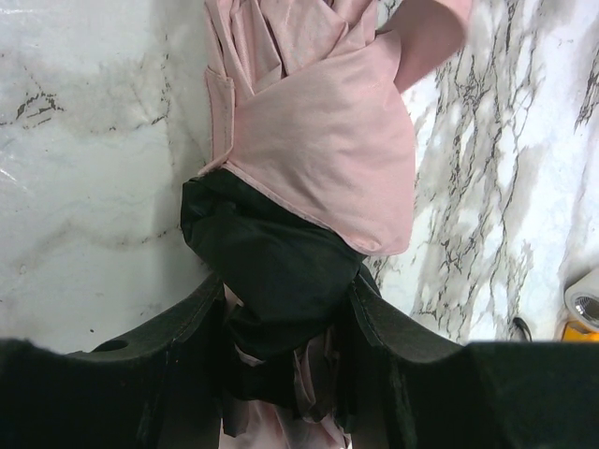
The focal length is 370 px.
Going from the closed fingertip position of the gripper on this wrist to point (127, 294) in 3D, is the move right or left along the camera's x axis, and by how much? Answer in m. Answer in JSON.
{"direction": "left", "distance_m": 0.062}

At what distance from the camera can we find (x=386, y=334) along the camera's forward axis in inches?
3.04

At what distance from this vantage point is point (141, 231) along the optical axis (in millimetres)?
138

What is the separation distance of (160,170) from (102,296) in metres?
0.053

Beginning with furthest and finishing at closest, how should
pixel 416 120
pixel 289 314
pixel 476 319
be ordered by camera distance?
pixel 476 319
pixel 416 120
pixel 289 314

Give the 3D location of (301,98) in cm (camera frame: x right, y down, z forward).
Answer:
(0.0, -3.5, 10.0)

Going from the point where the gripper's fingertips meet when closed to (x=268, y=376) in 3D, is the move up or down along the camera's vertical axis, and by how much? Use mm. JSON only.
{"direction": "down", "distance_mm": 22}

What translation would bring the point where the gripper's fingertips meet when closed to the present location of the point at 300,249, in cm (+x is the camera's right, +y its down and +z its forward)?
(0.6, -1.3, -4.7)

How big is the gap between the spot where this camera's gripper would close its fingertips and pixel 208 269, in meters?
0.033

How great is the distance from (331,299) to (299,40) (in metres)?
0.073

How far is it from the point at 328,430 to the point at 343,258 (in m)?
0.051

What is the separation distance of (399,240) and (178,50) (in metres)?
0.100

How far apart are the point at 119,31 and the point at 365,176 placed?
0.304 feet

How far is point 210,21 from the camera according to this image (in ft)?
0.344

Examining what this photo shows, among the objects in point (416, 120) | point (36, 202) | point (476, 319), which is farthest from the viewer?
point (476, 319)

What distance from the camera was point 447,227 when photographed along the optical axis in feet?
0.640

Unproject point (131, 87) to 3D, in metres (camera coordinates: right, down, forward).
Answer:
(-0.058, -0.047, 0.124)

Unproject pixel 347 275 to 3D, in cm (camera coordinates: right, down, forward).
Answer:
(1.3, 1.4, 10.8)

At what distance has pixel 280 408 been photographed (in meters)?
0.106

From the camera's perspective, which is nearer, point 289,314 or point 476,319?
point 289,314

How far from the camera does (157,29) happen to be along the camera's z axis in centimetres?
12.2

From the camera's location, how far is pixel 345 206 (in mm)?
106

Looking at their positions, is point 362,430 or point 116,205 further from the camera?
point 116,205

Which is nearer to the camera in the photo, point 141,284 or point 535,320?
point 141,284

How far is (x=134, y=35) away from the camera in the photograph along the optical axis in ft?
0.394

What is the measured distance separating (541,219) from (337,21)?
18.9 cm

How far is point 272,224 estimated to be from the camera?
0.103 meters
